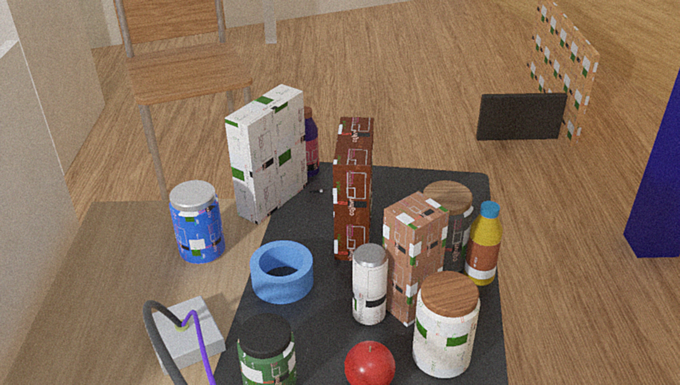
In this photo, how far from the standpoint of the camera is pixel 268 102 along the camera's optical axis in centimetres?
114.2

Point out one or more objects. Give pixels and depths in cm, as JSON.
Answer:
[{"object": "can", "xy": [370, 283], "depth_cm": 93.8}, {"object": "bottle", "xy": [483, 245], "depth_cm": 101.4}]

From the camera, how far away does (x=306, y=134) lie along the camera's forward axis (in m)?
1.272

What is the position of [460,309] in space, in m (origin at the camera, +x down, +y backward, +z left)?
(0.156, -0.833, -0.162)

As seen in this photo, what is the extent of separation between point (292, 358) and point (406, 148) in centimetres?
201.9

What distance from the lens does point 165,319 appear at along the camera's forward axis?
969 millimetres

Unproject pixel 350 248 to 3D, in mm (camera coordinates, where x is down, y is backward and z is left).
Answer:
(99, -1102, -18)

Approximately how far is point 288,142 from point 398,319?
0.406 metres

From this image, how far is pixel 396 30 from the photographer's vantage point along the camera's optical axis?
391.3 centimetres

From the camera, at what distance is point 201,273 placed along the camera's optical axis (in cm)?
109.9

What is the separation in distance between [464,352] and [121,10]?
2052 mm

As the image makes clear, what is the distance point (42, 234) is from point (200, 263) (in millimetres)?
307

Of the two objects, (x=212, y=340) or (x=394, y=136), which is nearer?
(x=212, y=340)

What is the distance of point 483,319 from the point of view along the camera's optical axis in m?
1.005

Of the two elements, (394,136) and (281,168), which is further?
(394,136)

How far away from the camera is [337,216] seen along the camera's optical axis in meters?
1.062

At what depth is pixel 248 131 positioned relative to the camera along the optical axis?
108.2 centimetres

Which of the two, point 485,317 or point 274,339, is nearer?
point 274,339
